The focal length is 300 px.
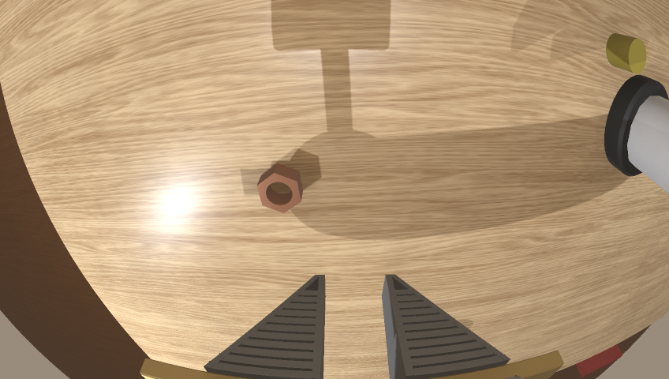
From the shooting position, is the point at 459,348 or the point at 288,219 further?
the point at 288,219

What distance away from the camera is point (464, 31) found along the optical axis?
14.4 cm

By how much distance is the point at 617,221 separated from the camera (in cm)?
22.3

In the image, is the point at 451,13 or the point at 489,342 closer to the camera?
the point at 451,13

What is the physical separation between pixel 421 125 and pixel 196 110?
0.459ft

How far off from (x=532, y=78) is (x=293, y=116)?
0.517 ft

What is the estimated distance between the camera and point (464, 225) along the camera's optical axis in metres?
0.216

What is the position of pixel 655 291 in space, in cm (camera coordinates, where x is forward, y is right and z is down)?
(33.5, 67.4, 21.5)

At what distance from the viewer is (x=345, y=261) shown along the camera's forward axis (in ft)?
0.762

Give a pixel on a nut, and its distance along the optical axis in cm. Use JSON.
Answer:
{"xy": [280, 198], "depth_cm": 19.4}

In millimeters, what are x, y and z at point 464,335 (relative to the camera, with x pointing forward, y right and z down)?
(75, 38, 43)

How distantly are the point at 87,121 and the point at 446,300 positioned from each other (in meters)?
0.349

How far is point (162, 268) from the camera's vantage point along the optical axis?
240 millimetres

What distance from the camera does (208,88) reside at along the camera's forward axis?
0.527 feet

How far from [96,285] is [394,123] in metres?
0.366

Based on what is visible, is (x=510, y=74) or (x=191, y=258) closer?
(x=510, y=74)

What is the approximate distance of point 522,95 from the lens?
162 mm

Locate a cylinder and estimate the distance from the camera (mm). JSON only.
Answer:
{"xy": [626, 53], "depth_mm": 118}

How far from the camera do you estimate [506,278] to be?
9.94 inches
